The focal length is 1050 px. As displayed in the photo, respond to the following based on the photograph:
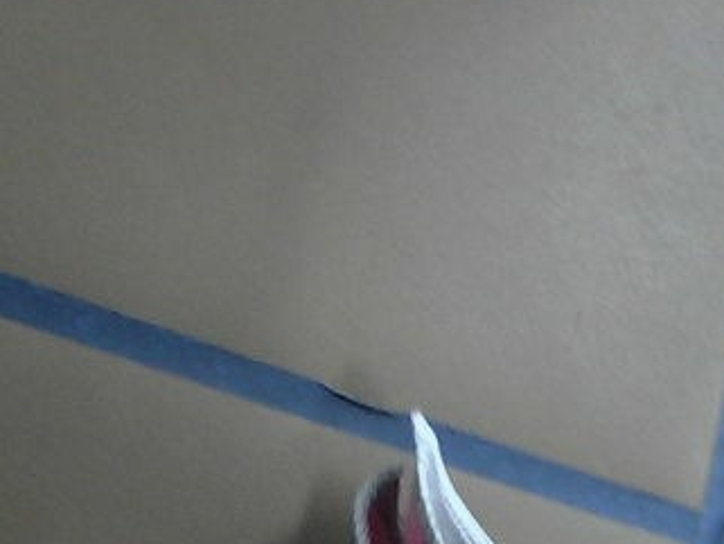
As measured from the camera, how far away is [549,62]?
29.3cm

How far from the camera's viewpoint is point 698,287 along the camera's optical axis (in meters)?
0.285

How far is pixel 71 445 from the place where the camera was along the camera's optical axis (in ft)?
0.768

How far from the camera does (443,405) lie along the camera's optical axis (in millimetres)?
257

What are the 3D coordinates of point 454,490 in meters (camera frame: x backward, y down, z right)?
(-0.249, 0.053, 0.022)

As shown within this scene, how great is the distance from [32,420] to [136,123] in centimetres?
7.4

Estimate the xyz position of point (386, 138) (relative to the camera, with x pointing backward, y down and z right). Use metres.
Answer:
(-0.274, -0.034, 0.007)

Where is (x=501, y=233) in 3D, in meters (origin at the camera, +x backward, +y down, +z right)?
(-0.275, -0.010, 0.037)

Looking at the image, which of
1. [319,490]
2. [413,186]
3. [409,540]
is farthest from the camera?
[413,186]

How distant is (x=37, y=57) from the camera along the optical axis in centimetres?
25.8

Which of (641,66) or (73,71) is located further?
(641,66)

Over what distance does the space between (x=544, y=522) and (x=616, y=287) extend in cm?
6.7

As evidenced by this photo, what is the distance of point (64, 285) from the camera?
0.244 meters

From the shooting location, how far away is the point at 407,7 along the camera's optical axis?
28.7 centimetres

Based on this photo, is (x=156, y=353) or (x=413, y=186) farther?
(x=413, y=186)

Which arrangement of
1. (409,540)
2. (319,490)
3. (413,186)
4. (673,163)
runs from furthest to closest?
(673,163)
(413,186)
(319,490)
(409,540)

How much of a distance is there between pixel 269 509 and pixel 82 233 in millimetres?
76

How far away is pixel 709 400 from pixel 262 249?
0.412ft

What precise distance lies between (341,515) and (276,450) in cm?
2.2

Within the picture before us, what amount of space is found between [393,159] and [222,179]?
0.144ft

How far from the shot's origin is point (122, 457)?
0.774ft

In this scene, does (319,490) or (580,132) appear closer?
(319,490)

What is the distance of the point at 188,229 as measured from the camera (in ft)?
0.836
